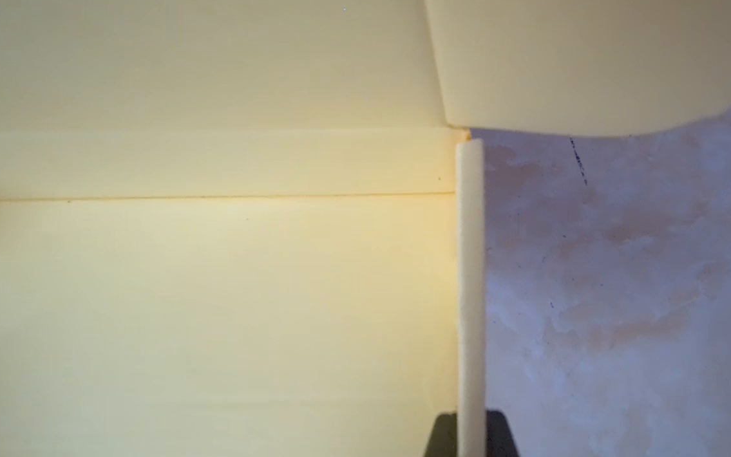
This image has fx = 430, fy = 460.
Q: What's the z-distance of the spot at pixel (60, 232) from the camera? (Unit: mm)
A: In this image, the depth of the spot at pixel (60, 232) is roughly 176 millimetres.
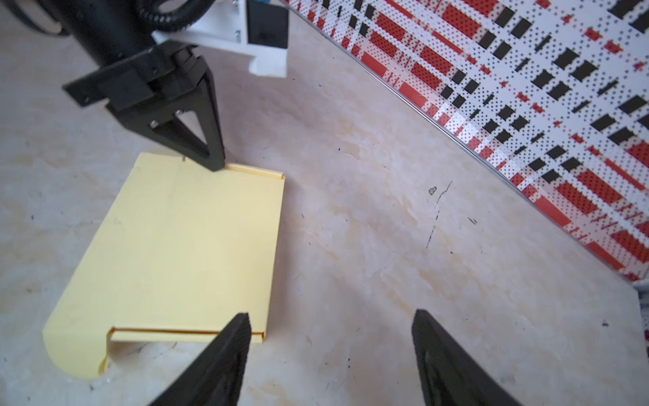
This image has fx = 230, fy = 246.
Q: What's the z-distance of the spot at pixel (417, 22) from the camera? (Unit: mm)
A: In this image, the depth of the spot at pixel (417, 22) is roughly 442 millimetres.
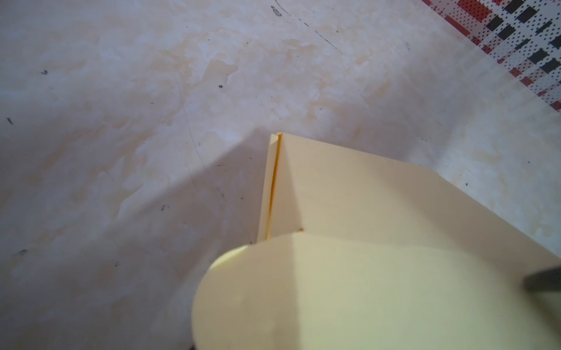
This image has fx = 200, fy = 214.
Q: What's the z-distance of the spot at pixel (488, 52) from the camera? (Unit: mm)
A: In this image, the depth of the spot at pixel (488, 52) is roughly 466 millimetres.
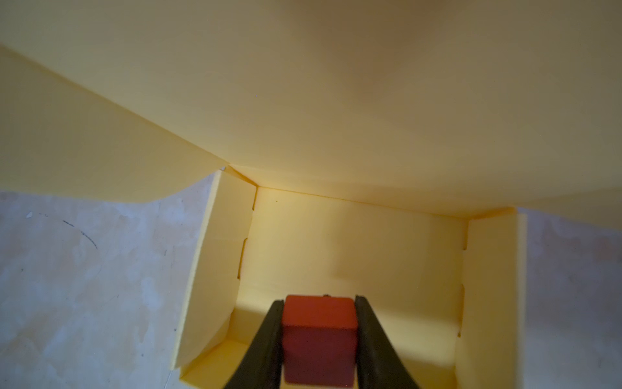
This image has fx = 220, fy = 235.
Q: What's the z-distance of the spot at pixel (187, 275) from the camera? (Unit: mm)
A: In this image, the depth of the spot at pixel (187, 275) is roughly 163 millimetres.
